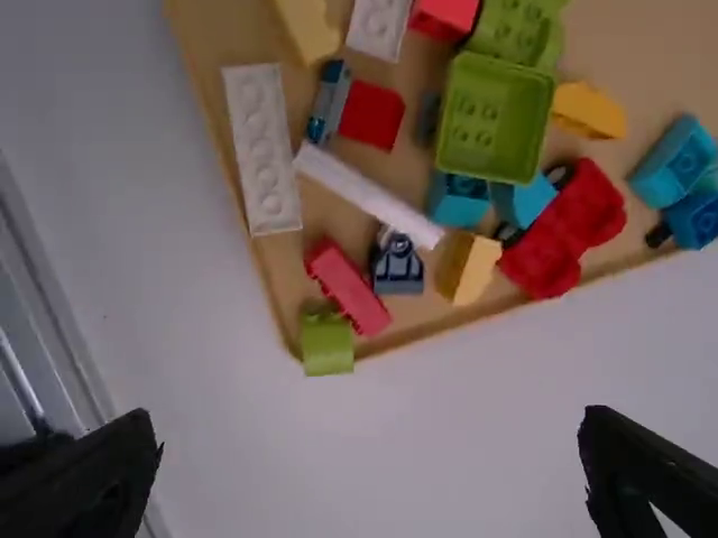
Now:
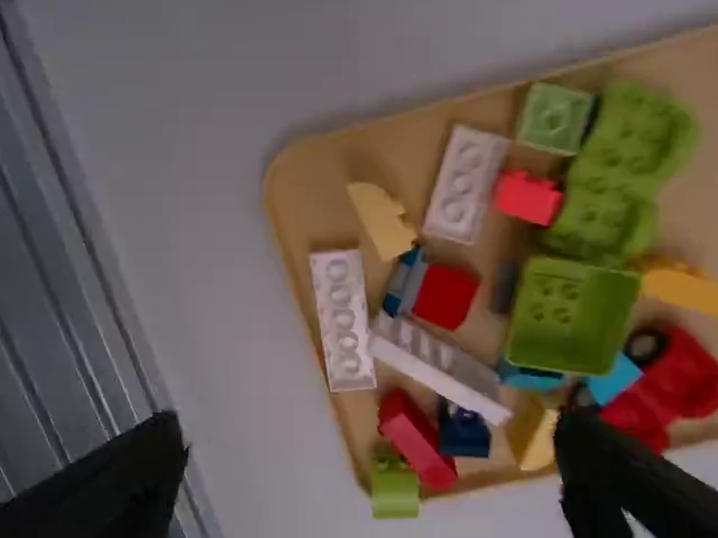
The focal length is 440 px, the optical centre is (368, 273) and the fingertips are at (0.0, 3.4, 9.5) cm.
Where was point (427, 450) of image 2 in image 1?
[360, 287]
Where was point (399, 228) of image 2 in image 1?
[322, 26]
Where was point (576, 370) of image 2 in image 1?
[502, 177]
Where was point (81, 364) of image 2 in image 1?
out of view
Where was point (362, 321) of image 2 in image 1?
[283, 152]
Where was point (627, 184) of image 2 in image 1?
[537, 0]
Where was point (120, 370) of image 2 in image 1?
out of view
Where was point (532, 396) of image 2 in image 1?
[460, 234]
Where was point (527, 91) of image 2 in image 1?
out of view
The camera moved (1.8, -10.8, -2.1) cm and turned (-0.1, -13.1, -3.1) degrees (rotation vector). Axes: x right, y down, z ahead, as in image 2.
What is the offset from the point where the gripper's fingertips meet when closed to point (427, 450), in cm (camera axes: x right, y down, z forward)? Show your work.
Same point in image 1: (360, 287)
Lens distortion: small
Without the rotation = (360, 287) rotated by (0.1, 13.1, 3.1) degrees = (461, 289)
Disparity in y = 289 - 450 = -161 px
Pixels from centre = 289 - 273 = 16 px
Depth = (focal length * move down - pixels from centre * move ahead) / disparity = (440 * (-10.8) - 16 * (-2.1)) / (-161) = (-4752 - (-33.6)) / (-161) = -4718.4 / (-161) = 29.3 cm
Right of the camera = (x - centre x) * depth / focal length = (427 - 368) * 29.3 / 440 = 3.9 cm
Down from the camera = (y - centre y) * depth / focal length = (450 - 273) * 29.3 / 440 = 11.8 cm
From the fingertips = (right, down, depth) - fingertips = (3.9, 11.8, 29.3) - (0.0, 3.4, 9.5) = (3.9, 8.4, 19.8) cm
If I closed now, would that point be between the fingertips? no
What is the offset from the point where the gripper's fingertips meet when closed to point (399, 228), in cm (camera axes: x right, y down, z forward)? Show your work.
Same point in image 1: (322, 26)
Lens distortion: small
Without the rotation = (322, 26) rotated by (0.1, 13.1, 3.1) degrees = (437, 24)
Disparity in y = 24 - 228 = -204 px
Pixels from centre = 24 - 273 = -249 px
Depth = (focal length * move down - pixels from centre * move ahead) / disparity = (440 * (-10.8) - (-249) * (-2.1)) / (-204) = (-4752 - 522.9) / (-204) = -5274.9 / (-204) = 25.9 cm
Right of the camera = (x - centre x) * depth / focal length = (399 - 368) * 25.9 / 440 = 1.8 cm
Down from the camera = (y - centre y) * depth / focal length = (228 - 273) * 25.9 / 440 = -2.6 cm
From the fingertips = (right, down, depth) - fingertips = (1.8, -2.6, 25.9) - (0.0, 3.4, 9.5) = (1.8, -6.0, 16.4) cm
If I closed now, would that point be between the fingertips? no
